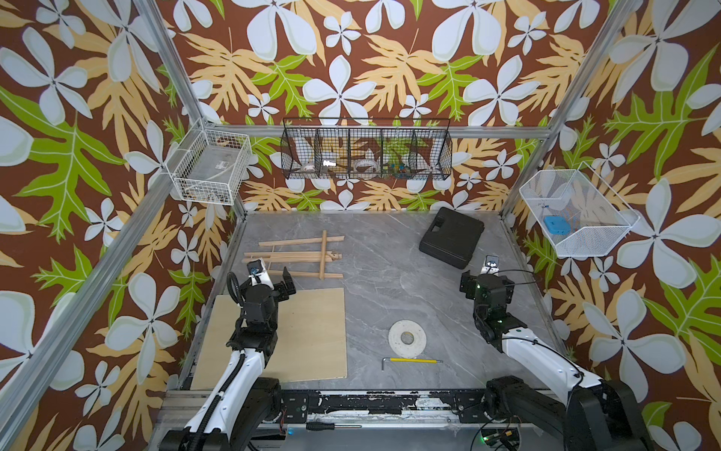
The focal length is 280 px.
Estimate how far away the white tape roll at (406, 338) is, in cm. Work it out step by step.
Real size ≈ 11.3 cm
Edge pixels: (393, 325), (420, 351)
Apparent size = √((420 − 393)² + (351 − 325)²) = 37 px
Distance = focal length × real size / apparent size = 280 × 11.3 / 37 = 85.5 cm
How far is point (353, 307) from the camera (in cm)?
95.0
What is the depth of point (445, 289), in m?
1.00
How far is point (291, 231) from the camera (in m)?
1.17
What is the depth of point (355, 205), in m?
1.25
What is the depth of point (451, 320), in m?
0.93
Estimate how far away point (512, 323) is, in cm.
63.2
